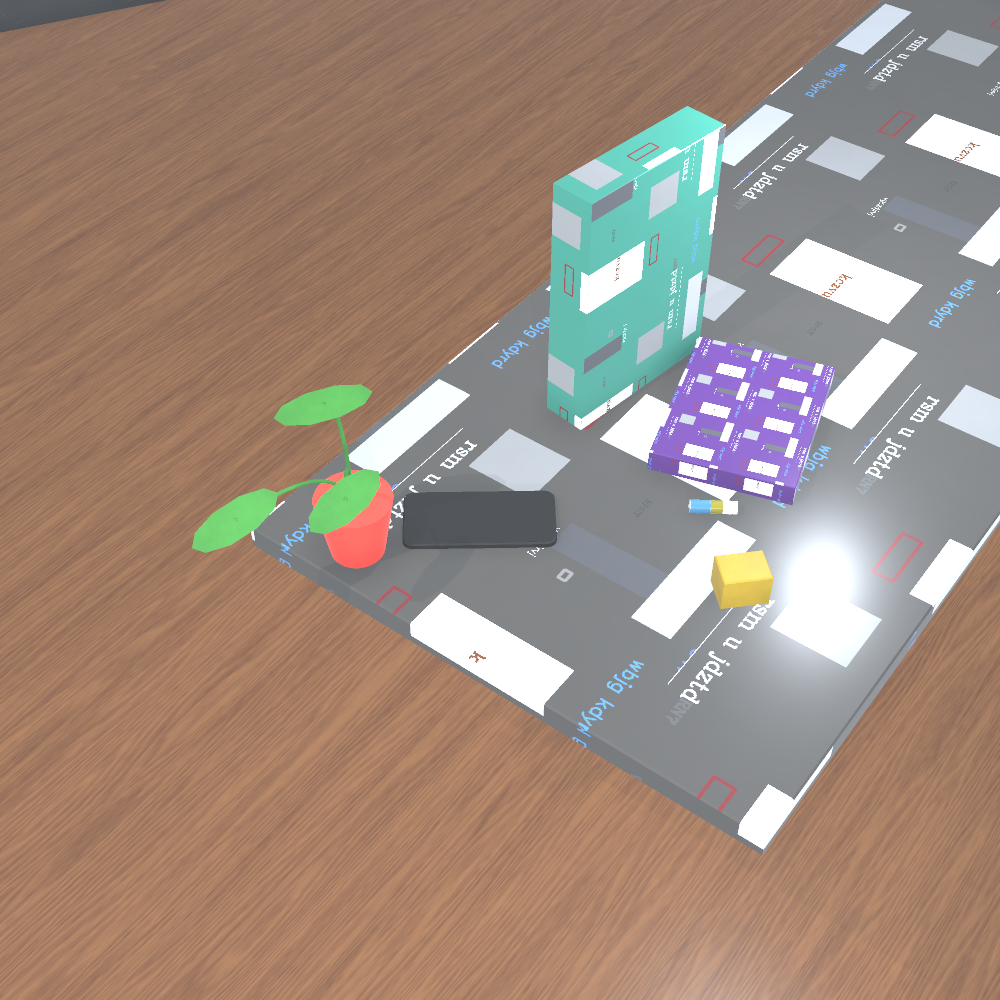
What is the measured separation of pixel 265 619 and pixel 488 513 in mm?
975

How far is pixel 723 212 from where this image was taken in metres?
1.936

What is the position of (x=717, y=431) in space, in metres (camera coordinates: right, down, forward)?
(0.236, -0.074, 1.606)

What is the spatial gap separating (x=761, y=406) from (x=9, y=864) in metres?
1.262

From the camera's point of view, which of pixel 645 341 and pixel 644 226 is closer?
pixel 644 226

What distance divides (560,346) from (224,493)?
46.76 inches

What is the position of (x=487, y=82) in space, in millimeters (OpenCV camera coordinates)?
(-30, -1016, 3610)

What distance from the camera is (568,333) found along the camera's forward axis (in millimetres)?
1569

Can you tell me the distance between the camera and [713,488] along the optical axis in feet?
5.192

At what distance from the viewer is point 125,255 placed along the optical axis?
3122 mm

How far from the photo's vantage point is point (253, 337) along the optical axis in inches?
115.47

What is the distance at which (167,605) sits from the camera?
8.037 feet

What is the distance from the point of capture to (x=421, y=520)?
153.9cm

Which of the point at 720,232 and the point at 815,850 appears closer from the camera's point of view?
the point at 720,232

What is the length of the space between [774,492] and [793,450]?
57 mm

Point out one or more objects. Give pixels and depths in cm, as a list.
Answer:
- phone (479, 520): 153.9 cm

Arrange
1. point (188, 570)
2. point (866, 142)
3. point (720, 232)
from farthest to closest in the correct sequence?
point (188, 570) → point (866, 142) → point (720, 232)

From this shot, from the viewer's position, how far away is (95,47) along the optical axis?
12.242ft
